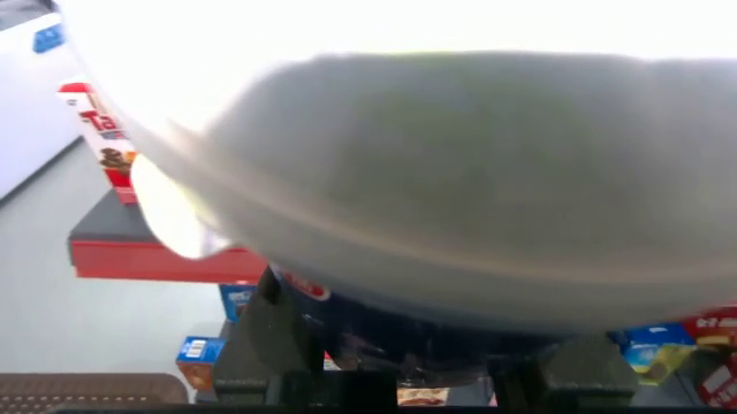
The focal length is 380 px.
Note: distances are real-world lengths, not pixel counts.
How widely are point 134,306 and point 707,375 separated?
4.986ft

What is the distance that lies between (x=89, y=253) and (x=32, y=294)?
1283 mm

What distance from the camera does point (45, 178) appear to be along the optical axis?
166.0 cm

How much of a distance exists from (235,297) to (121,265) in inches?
15.64

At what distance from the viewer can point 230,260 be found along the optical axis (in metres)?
0.390

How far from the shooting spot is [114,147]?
0.373 meters

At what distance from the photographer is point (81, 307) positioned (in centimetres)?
126.4

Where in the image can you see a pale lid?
(461,207)

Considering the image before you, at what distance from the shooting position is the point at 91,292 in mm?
1310

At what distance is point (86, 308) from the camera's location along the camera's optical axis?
1.262 m

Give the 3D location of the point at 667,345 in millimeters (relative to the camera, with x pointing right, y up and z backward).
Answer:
(478, -214, -619)

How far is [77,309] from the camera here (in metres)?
1.256

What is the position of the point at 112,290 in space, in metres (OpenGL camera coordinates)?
(-0.899, -0.269, -1.324)

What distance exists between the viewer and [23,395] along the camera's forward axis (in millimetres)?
304
